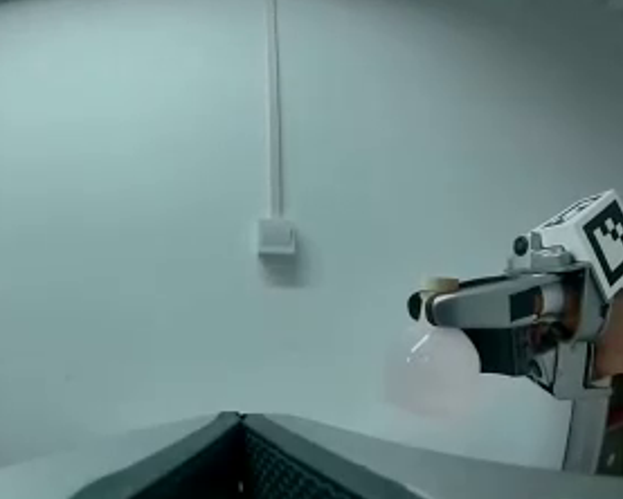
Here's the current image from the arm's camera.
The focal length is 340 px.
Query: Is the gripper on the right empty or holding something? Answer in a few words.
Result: Holding something
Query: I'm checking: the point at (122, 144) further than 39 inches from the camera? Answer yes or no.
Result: No.
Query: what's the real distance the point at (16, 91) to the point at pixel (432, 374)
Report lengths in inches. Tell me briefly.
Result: Estimated: 47.8 inches.
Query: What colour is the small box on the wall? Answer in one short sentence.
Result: The small box on the wall is white.
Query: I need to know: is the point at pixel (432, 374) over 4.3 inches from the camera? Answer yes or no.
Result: Yes.
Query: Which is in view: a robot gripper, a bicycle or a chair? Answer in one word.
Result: Gripper
